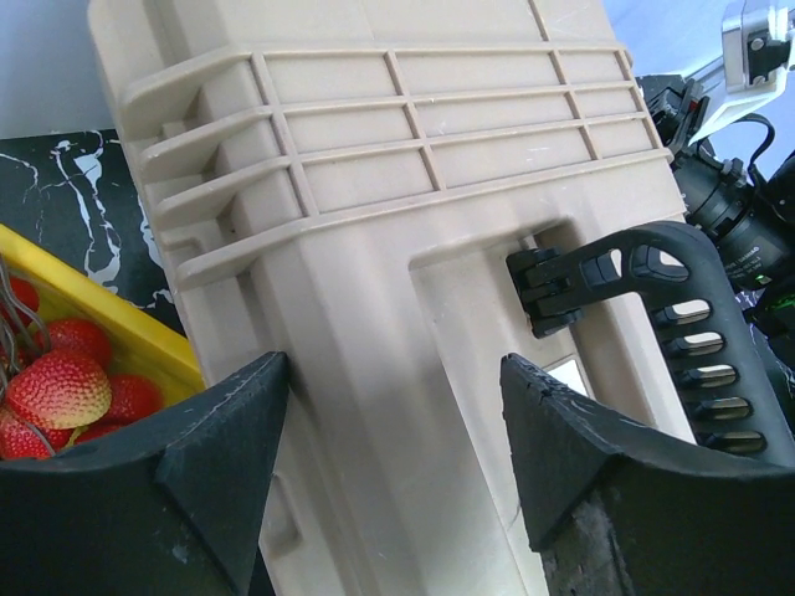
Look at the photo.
1. From the wrist camera view, is the yellow tray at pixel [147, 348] on the gripper's left side?
yep
2. Still short of the yellow tray after the jaws advance 40 mm straight ahead?
yep
